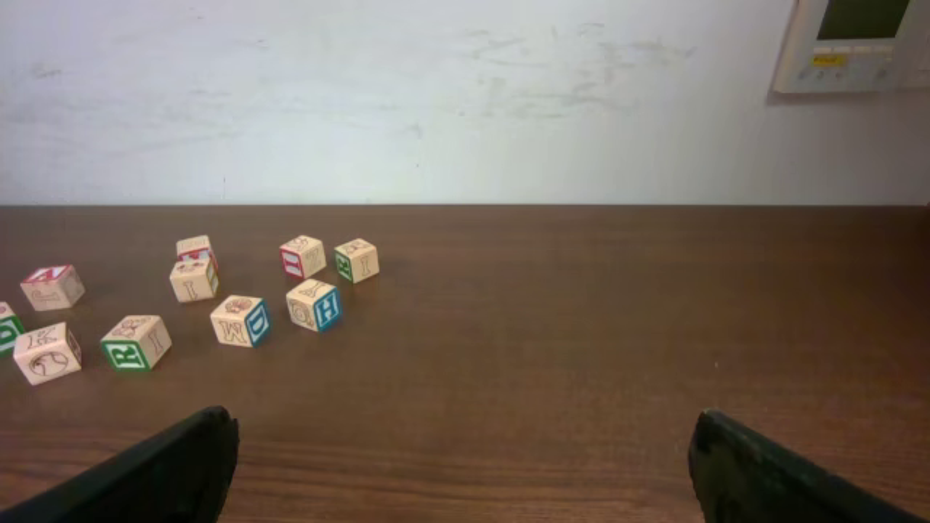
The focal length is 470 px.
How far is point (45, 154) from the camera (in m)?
0.634
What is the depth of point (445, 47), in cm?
54.3
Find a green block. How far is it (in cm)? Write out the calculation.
Position in the image: (124, 353)
Endpoints: (106, 355), (144, 355)
Size in pixels = 144 - 106 = 38 px
True size ≈ 2.9 cm
Depth = focal length * true size / size in pixels = 470 * 2.9 / 38 = 35.9 cm
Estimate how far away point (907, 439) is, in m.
0.295
